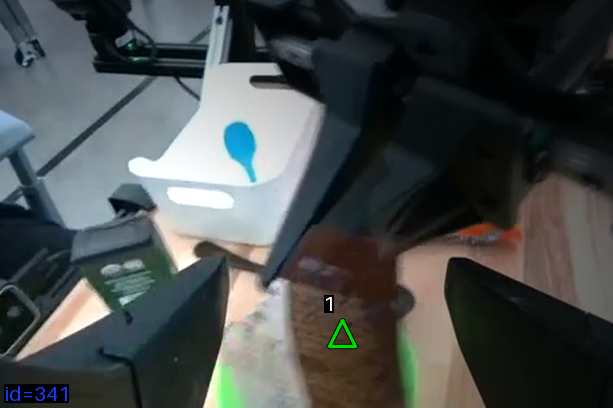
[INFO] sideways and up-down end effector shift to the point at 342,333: Right: 2 millimetres, then down: 21 millimetres.
